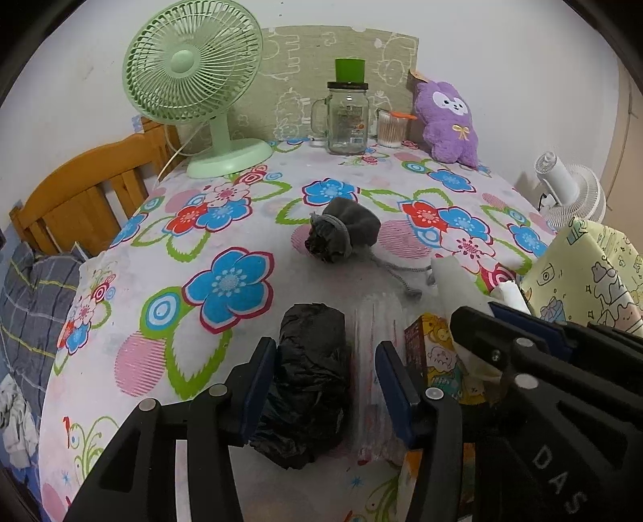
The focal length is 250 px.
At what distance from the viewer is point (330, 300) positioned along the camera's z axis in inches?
7.44

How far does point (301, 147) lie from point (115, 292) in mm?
414

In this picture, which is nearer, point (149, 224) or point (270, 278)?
point (270, 278)

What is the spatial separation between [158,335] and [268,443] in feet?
0.426

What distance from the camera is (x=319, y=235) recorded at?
202 millimetres

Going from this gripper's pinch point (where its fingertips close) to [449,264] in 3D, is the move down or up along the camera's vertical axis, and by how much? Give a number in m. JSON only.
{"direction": "up", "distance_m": 0.045}

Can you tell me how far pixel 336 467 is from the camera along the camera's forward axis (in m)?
0.109

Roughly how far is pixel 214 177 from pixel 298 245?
24.9 cm

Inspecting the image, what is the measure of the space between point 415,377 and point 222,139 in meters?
0.469

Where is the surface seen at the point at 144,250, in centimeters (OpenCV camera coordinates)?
(-21.5, -3.6, 23.7)

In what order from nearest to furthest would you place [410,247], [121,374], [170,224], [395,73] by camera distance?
[121,374] → [410,247] → [170,224] → [395,73]

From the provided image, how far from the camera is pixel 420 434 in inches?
2.25

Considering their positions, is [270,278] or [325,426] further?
[270,278]

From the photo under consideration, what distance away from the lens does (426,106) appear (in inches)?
15.22

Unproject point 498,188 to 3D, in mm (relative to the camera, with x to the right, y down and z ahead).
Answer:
(330, -175, 358)

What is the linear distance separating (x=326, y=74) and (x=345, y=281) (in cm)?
48.0

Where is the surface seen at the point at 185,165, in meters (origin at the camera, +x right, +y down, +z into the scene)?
(-0.300, -0.250, 0.431)

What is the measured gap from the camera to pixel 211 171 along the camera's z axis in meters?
0.363

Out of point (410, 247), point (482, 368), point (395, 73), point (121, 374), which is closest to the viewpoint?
point (482, 368)

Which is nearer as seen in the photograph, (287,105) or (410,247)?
(410,247)

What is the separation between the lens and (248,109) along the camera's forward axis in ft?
1.414

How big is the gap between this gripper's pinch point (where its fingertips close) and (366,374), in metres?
0.030

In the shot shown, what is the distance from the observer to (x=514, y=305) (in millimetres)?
159

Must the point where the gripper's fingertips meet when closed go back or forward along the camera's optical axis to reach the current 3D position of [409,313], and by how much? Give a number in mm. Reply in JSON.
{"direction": "forward", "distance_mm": 48}

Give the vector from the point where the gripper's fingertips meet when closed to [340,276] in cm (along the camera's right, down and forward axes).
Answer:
(1.4, -3.8, 7.5)

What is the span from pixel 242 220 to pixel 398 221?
0.578ft

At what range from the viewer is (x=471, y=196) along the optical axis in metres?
0.317
